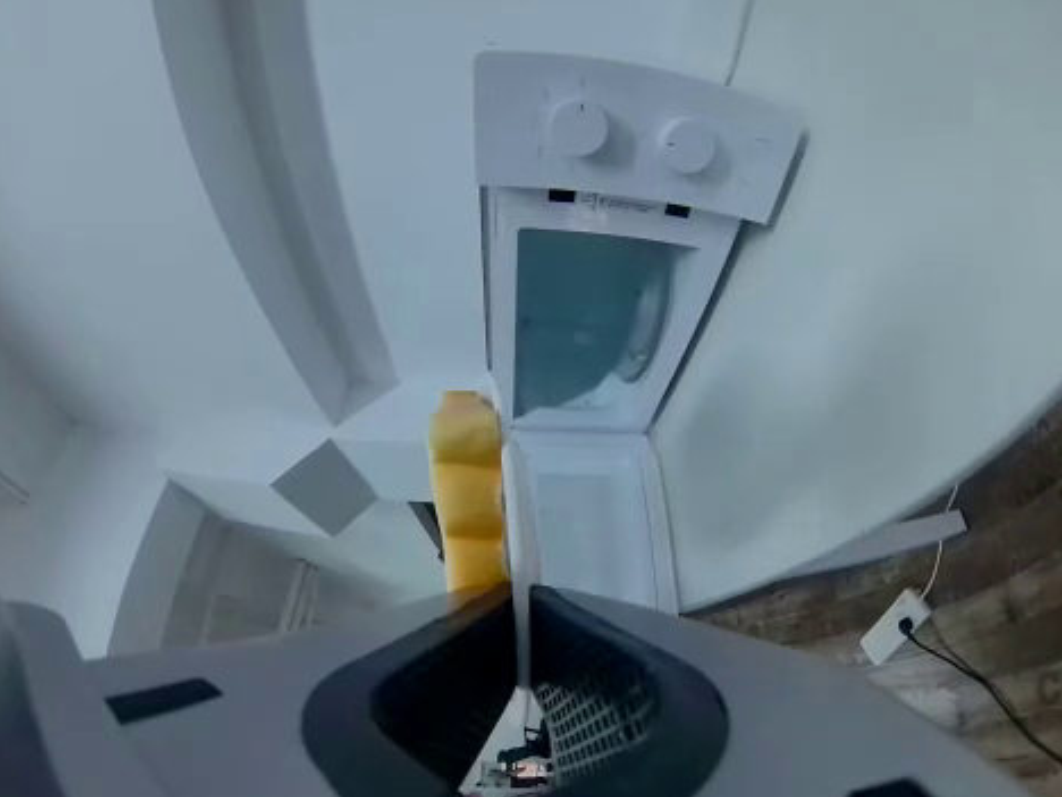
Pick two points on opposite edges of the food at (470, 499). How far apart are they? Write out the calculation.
Actual size ≈ 2.2 cm
Edge pixels: (433, 501), (503, 498)
Size in pixels = √((503 − 433)² + (501 − 498)²) = 70 px
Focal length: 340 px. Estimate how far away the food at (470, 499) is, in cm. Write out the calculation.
Depth = focal length × actual size / size in pixels = 340 × 2.2 / 70 = 10.7 cm
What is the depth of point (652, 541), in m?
0.427
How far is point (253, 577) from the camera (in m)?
2.064
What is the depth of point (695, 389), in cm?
40.2
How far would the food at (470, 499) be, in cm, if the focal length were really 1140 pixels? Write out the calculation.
Depth = focal length × actual size / size in pixels = 1140 × 2.2 / 70 = 35.8 cm
